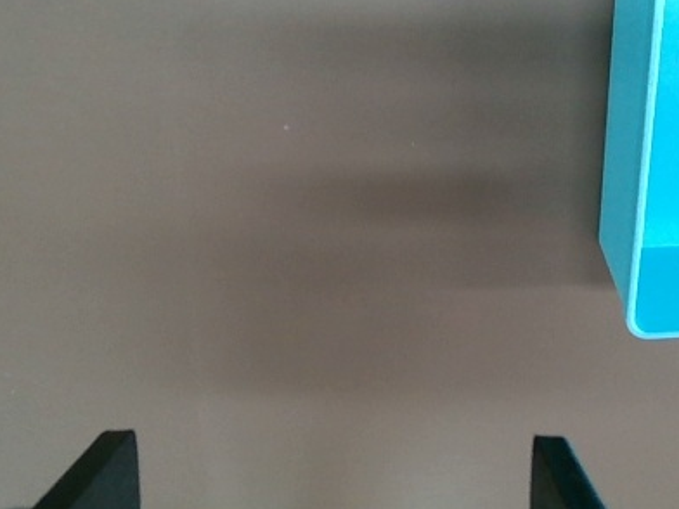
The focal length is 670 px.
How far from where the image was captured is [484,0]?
0.407 metres

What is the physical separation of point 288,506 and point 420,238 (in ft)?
0.935

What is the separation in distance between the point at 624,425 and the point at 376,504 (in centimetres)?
22.3

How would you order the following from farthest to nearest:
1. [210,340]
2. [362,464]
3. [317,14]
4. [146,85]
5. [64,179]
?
1. [362,464]
2. [210,340]
3. [64,179]
4. [146,85]
5. [317,14]

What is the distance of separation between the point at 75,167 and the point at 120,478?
1.242 feet

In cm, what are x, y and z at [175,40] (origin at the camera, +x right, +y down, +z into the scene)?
(-10.7, -14.0, 43.6)

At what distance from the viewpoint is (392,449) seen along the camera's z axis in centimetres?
57.2

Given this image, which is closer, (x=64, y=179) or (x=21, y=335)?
(x=64, y=179)

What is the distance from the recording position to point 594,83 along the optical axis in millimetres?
423

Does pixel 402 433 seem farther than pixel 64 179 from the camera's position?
Yes

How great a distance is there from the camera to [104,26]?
0.437 m

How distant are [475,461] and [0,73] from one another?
18.40 inches

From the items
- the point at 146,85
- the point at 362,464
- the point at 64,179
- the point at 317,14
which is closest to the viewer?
the point at 317,14

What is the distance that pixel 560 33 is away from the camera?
41.1cm

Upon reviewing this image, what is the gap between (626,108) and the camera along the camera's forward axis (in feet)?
1.240

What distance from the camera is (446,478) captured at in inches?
22.90

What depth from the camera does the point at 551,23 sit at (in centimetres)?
40.8

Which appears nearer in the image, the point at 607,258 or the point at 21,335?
the point at 607,258

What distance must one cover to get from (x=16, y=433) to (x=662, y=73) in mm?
583

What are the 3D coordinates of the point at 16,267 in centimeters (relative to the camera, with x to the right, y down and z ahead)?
(-24.3, 0.9, 52.4)

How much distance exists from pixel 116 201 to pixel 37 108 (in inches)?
3.23

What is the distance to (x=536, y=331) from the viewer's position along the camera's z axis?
510mm

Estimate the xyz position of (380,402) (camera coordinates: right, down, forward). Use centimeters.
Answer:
(3.4, 11.9, 55.2)
